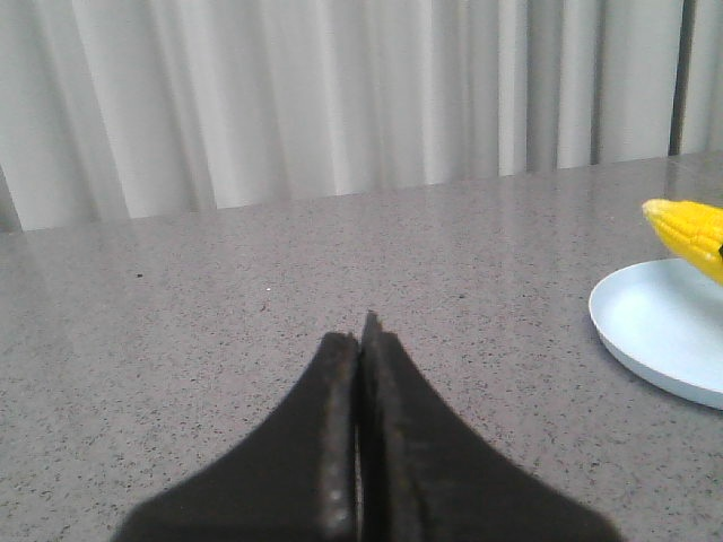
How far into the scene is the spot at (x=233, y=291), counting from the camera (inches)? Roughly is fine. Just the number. 22
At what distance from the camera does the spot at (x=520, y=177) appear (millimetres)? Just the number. 791
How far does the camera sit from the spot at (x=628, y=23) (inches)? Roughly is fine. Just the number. 30
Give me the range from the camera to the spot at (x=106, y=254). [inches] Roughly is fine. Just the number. 27
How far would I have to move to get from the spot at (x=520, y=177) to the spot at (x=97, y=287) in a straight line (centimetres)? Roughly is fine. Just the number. 56
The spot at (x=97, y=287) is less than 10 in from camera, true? no
